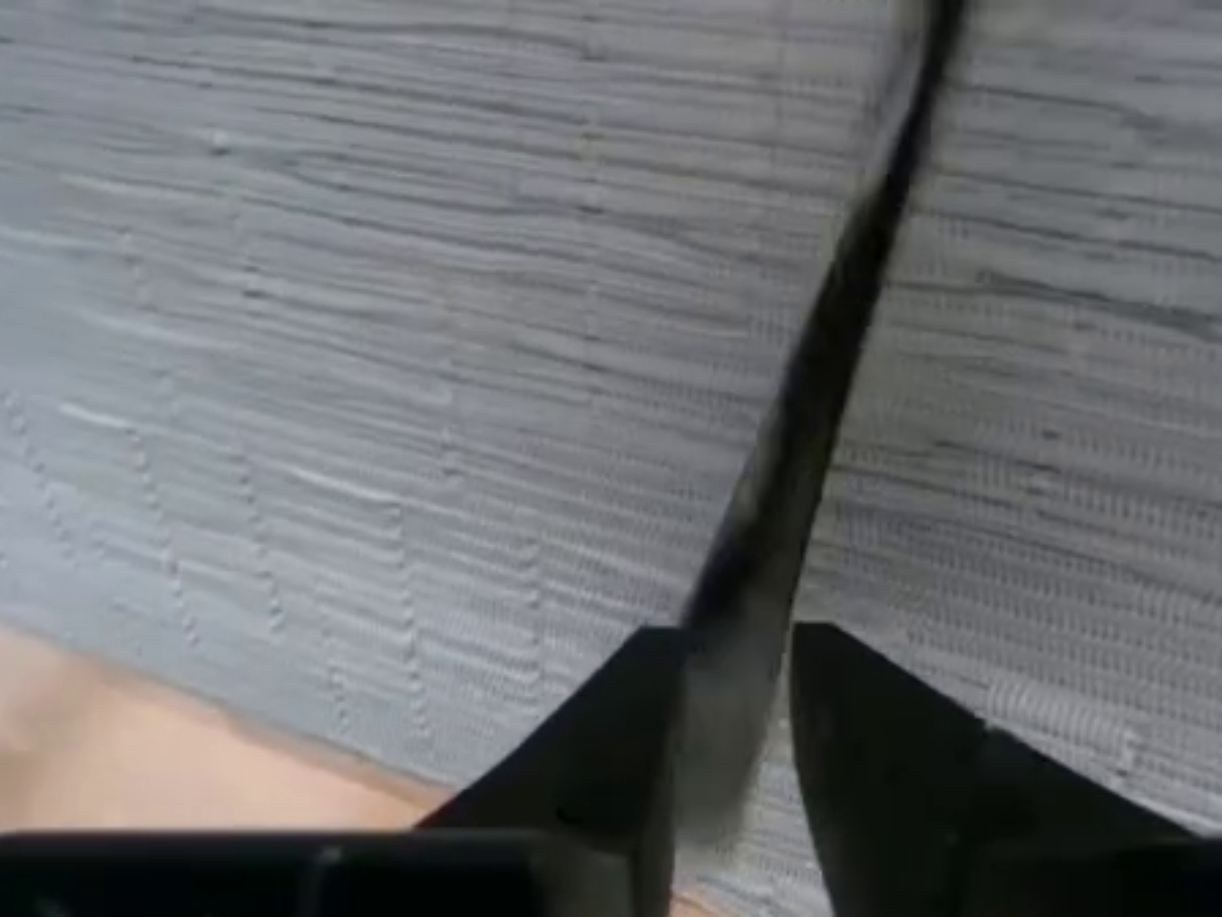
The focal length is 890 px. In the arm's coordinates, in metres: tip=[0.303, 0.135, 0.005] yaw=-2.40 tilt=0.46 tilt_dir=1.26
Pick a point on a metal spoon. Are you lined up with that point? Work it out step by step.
Metal spoon: at (793, 491)
Going straight down, the gripper lands at: (767, 604)
Offset right in the picture ≈ 0.001 m
Offset up in the picture ≈ 0.018 m
Picture right, in the arm's axes = (cos(yaw), sin(yaw)) = (cos(-2.40), sin(-2.40)) = (-0.737, -0.675)
Picture up, in the arm's axes = (-sin(yaw), cos(yaw)) = (0.675, -0.737)
Move = offset right × picture right + offset up × picture up = 0.001 × (-0.737, -0.675) + 0.018 × (0.675, -0.737) = (0.011, -0.014) m
New position = tip + move = (0.303, 0.135) + (0.011, -0.014) = (0.314, 0.121) m
Distance to move = √(0.011² + (-0.014)²) = 0.018 m
Lined up (within 0.02 m)? 0.018 < 0.02, so yes
